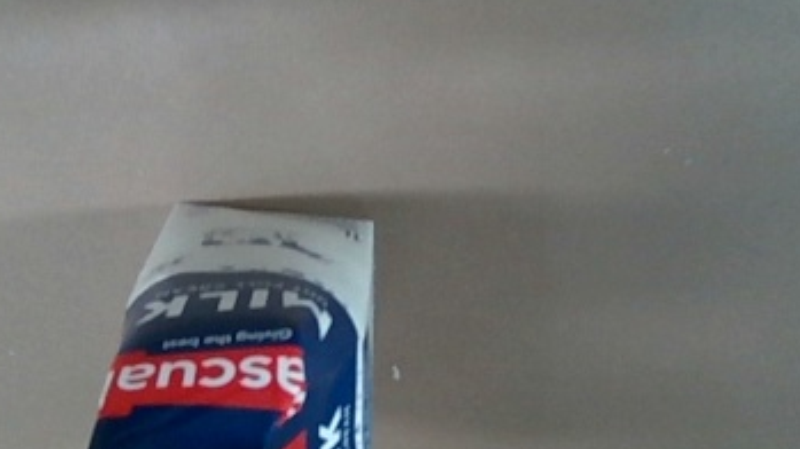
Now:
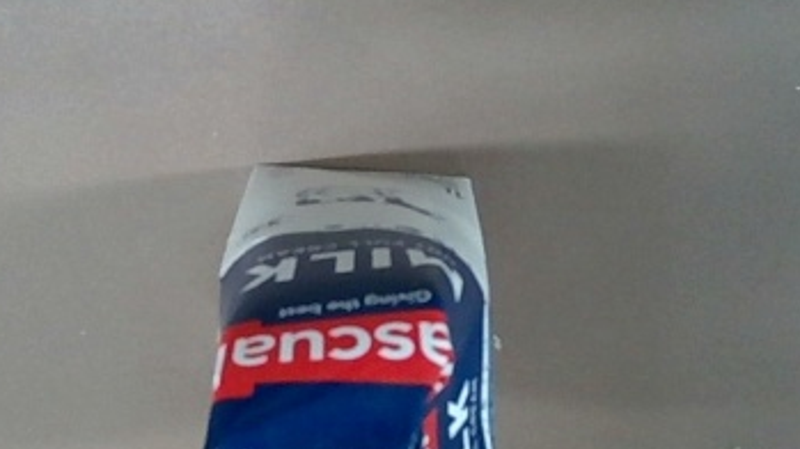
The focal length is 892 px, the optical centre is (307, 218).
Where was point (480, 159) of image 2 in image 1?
[382, 204]
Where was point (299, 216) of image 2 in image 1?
[200, 256]
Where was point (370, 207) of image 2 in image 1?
[265, 249]
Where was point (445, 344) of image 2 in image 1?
[299, 376]
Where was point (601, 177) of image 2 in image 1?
[492, 224]
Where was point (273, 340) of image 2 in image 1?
[154, 368]
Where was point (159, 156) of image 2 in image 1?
[88, 191]
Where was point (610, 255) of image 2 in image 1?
[500, 295]
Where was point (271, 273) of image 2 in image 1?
[163, 309]
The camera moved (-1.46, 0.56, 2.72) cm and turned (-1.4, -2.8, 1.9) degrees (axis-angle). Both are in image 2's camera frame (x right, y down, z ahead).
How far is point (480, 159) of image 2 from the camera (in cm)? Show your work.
Same point in image 1: (382, 204)
Lens distortion: small
With the camera's turn undone = (382, 204) rotated by (1.4, 2.8, -1.9) degrees = (425, 179)
Disparity in x = 425 - 480 = -55 px
Pixels from centre = 425 - 307 = 118 px
Depth = (focal length · move right - pixels from centre · move ahead) / disparity = (892 · (-1.46) - 118 · 2.72) / (-55) = (-1302.32 - 320.96) / (-55) = -1623.28 / (-55) = 29.5 cm
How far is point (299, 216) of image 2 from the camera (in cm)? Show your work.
Same point in image 1: (200, 256)
Lens distortion: small
With the camera's turn undone = (200, 256) rotated by (1.4, 2.8, -1.9) degrees = (245, 237)
Disparity in x = 245 - 299 = -54 px
Pixels from centre = 245 - 307 = -62 px
Depth = (focal length · move right - pixels from centre · move ahead) / disparity = (892 · (-1.46) - (-62) · 2.72) / (-54) = (-1302.32 - (-168.64)) / (-54) = -1133.68 / (-54) = 21.0 cm
